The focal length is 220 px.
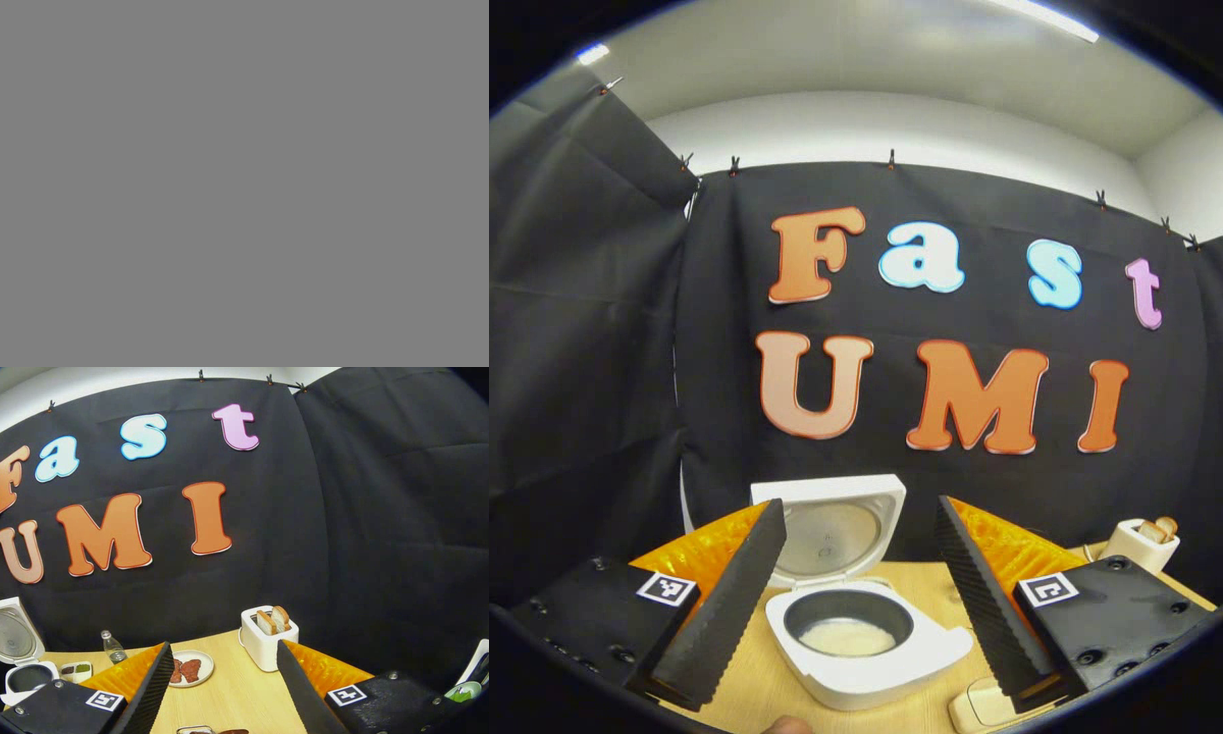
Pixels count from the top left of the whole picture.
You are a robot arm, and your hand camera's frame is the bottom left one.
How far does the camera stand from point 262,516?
0.896 m

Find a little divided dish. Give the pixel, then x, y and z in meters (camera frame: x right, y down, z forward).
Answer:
(78, 670), at (-0.601, 0.521, 0.496)

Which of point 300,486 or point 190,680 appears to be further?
point 300,486

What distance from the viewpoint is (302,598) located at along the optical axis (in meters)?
1.021

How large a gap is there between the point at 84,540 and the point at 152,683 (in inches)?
31.09

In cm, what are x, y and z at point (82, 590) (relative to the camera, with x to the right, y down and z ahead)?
(-64.3, 18.5, 67.3)

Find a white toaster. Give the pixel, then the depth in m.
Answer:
[267, 633], 0.538 m

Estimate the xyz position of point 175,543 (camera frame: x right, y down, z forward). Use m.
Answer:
(-0.261, -0.029, 0.783)

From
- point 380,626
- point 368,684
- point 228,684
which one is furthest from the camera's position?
point 380,626

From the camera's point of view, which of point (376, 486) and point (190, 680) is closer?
point (190, 680)

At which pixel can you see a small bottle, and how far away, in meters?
[114, 648], 0.520 meters

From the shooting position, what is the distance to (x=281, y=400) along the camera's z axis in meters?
0.865

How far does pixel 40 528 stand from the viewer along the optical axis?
0.560 m

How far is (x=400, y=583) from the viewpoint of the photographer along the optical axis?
0.676 m

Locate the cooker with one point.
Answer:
(22, 679)

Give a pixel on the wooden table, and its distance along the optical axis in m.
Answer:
(252, 698), 0.438 m

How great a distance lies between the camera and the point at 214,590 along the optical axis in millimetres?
864

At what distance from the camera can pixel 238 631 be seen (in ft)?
2.733

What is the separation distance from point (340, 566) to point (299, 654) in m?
0.926

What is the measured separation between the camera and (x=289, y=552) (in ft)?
3.138

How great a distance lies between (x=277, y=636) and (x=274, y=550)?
0.490 metres

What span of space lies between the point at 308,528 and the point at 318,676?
94.1cm
